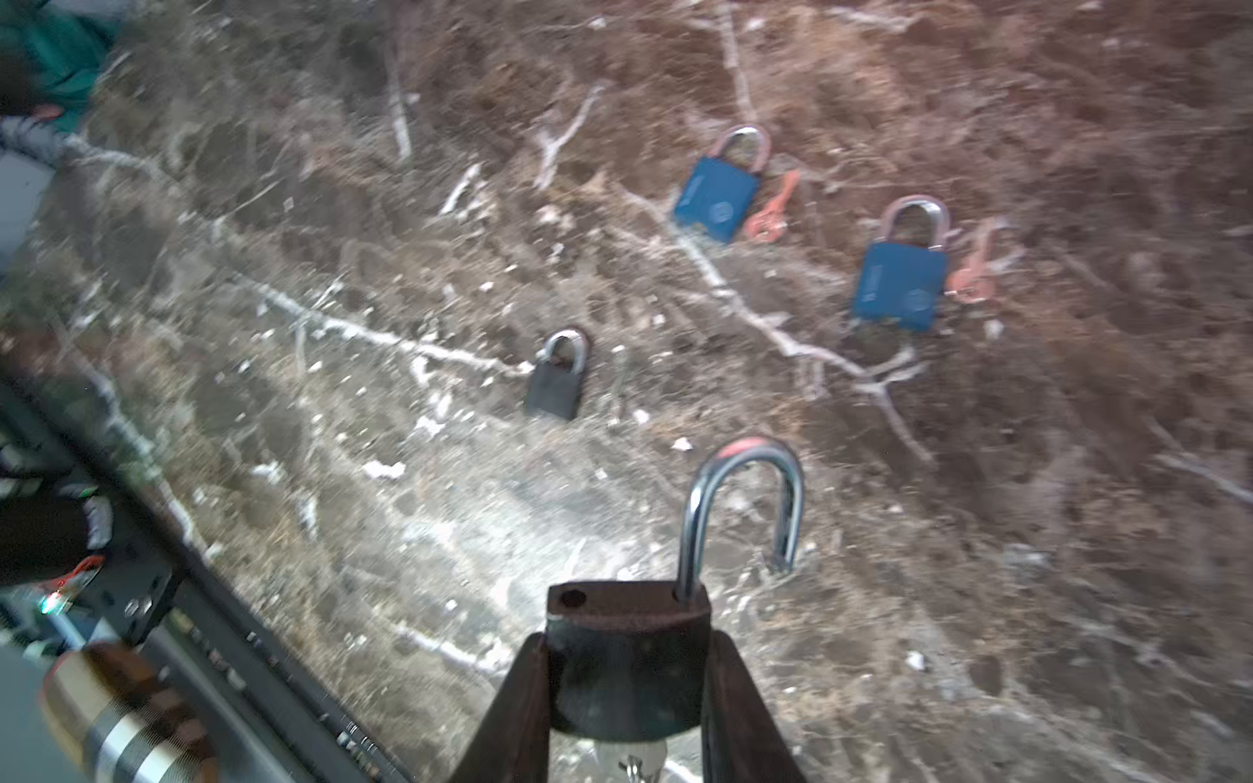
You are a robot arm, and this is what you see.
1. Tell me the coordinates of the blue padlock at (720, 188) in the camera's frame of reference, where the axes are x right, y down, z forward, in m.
(0.055, -0.113, 0.243)
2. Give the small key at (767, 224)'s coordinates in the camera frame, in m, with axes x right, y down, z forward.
(0.083, -0.096, 0.248)
